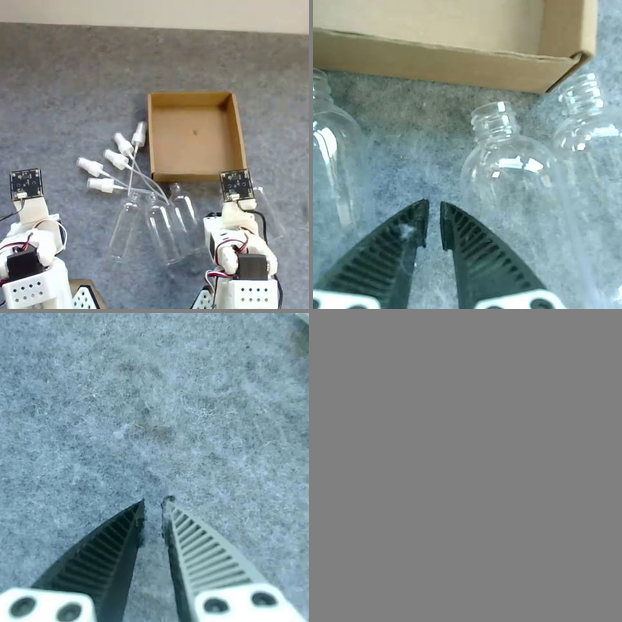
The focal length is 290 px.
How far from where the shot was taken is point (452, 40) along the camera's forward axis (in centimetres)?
15.1

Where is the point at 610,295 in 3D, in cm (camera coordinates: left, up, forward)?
(-6.6, -6.6, 13.8)

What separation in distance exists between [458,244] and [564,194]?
6.8cm

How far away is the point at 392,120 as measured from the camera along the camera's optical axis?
141mm

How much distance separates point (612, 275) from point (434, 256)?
84 millimetres

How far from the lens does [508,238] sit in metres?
0.138

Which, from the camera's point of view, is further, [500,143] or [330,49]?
[500,143]

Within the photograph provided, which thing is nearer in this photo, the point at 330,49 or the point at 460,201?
the point at 330,49

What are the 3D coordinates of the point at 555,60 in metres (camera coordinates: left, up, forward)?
(-0.034, 0.036, 0.114)

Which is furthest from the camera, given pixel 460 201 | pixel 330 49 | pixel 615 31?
pixel 615 31

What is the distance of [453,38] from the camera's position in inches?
5.94

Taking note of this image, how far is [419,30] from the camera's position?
0.150 metres

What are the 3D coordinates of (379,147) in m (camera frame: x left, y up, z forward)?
(0.042, 0.003, 0.139)

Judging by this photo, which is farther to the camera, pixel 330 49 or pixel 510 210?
pixel 510 210

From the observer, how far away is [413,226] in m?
0.105

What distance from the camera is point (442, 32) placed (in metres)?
0.151

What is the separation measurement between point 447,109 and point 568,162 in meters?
0.065

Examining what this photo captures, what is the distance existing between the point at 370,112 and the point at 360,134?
0.012 meters

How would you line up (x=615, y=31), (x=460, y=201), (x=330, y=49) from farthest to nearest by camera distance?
(x=615, y=31) > (x=460, y=201) > (x=330, y=49)

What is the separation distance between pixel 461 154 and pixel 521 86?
1.72 inches

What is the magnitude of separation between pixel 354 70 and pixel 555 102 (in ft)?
0.333

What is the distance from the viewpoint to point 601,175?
0.147 metres

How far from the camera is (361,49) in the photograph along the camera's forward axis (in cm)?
11.5
